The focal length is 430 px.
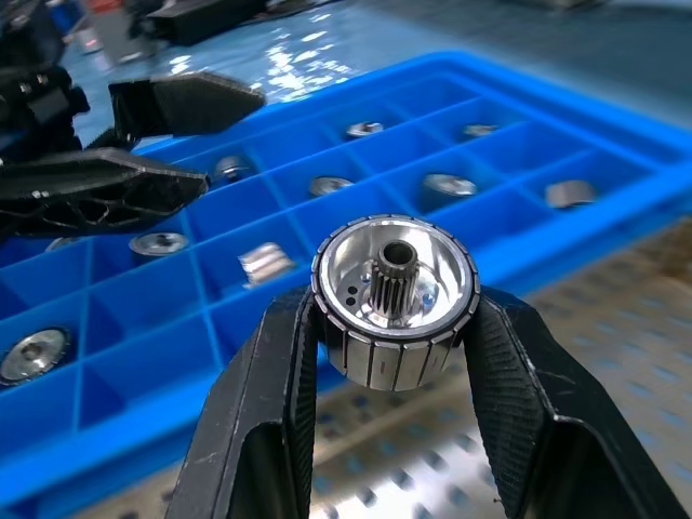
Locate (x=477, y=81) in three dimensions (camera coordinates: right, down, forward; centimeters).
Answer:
(9.7, -12.5, 29.7)

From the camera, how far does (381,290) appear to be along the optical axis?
8.7cm

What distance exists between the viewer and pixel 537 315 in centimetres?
7.6

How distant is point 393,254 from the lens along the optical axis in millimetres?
90

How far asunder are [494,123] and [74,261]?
27.4 cm

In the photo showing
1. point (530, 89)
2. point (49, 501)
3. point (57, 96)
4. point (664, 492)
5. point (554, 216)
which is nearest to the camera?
point (664, 492)

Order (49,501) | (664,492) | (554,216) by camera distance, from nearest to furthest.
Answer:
(664,492) → (49,501) → (554,216)

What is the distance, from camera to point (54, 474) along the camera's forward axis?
0.124 meters

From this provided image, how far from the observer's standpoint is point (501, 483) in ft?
0.235

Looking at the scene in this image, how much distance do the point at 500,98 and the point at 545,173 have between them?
0.082 meters

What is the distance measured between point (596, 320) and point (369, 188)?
133mm

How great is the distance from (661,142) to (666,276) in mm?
64

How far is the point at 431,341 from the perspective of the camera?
0.269ft

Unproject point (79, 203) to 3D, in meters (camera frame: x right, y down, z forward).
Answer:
(-0.078, -0.017, 0.127)

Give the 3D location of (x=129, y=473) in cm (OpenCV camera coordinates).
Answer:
(-6.6, 6.7, 13.4)

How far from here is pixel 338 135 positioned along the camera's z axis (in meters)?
0.322

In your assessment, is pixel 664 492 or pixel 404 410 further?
pixel 404 410

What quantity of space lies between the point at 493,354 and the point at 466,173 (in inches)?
7.63

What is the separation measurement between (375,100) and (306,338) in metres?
0.283

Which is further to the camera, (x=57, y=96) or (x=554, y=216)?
(x=554, y=216)

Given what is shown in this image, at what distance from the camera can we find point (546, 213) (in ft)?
0.655

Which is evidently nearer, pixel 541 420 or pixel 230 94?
pixel 541 420

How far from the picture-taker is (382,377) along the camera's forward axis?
93 millimetres
